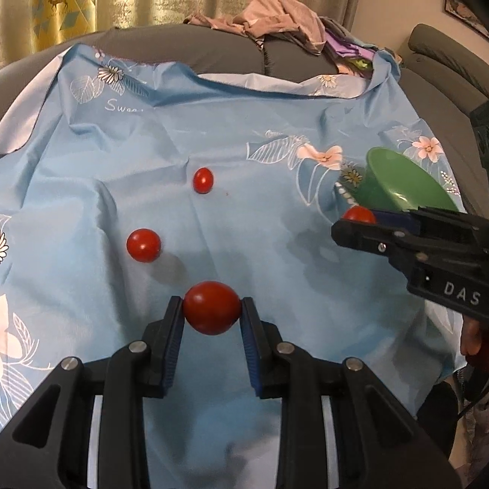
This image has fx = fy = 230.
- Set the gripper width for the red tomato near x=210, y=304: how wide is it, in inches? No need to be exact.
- My estimate is 1 inch.
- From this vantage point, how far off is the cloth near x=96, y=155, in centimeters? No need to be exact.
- Somewhere near 29 centimeters.
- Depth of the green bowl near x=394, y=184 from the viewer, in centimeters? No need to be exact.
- It's about 30 centimeters away.
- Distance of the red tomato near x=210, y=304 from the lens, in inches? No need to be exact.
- Roughly 4 inches from the viewpoint.
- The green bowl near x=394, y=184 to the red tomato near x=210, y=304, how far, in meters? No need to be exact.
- Straight line: 0.39 meters.
